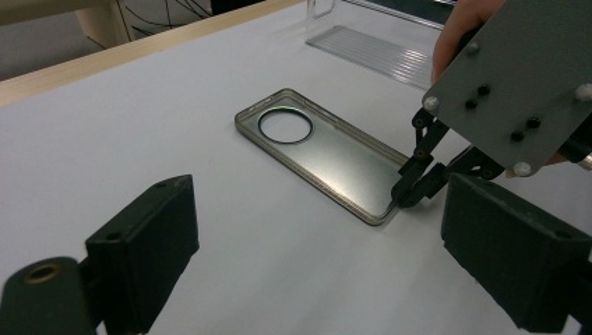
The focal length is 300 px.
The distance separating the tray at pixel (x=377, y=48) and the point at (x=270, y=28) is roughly 174 mm.
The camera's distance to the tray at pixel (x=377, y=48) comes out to 410 mm.
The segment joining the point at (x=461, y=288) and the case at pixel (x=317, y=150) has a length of 157 mm.
